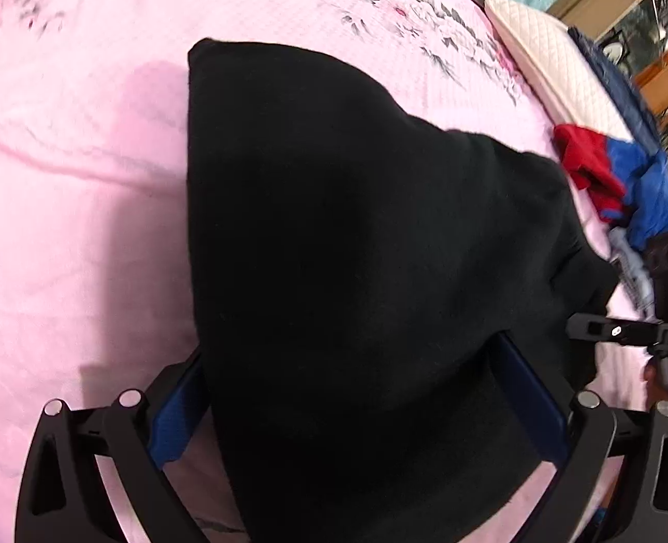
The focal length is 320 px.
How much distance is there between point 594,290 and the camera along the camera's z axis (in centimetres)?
17.1

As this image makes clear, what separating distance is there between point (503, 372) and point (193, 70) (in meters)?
0.17

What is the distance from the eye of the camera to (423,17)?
0.30 m

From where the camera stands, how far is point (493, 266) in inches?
4.89

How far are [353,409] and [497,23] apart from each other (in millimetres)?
679

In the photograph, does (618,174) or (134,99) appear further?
(618,174)

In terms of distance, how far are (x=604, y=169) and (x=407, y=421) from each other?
47.8cm

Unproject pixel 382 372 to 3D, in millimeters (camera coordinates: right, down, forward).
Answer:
(15, 33, 100)

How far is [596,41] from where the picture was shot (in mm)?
533

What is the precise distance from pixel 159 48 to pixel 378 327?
0.20 m

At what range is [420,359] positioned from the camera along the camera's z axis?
4.15 inches

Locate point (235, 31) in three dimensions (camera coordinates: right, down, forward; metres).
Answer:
(-0.074, -0.164, 0.168)

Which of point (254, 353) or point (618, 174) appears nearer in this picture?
point (254, 353)

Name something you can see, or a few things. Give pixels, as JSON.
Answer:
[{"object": "pink floral bedspread", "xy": [74, 197]}]

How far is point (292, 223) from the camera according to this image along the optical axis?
9.8 centimetres

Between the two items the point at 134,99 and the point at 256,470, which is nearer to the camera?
the point at 256,470

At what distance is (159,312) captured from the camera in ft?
0.36

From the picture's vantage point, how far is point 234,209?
0.10 m
